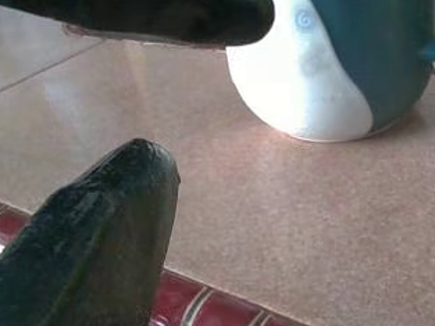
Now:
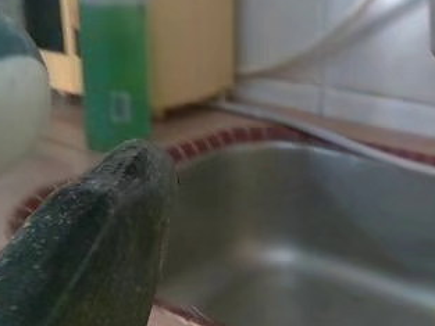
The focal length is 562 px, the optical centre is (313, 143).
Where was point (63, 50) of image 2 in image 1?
out of view
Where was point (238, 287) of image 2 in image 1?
hidden
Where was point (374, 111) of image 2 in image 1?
out of view
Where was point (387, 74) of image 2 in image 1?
out of view
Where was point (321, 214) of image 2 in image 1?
hidden
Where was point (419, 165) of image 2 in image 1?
out of view
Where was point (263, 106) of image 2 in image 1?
out of view
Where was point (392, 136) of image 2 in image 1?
out of view
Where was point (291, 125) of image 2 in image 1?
out of view
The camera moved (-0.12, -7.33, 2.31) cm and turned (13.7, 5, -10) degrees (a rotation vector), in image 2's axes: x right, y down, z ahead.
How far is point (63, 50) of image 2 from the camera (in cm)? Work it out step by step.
In image 1: out of view, so can't triangulate
Depth by eye ≈ 63.7 cm
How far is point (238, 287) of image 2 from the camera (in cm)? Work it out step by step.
In image 1: hidden, so can't triangulate
Depth by eye ≈ 59.6 cm
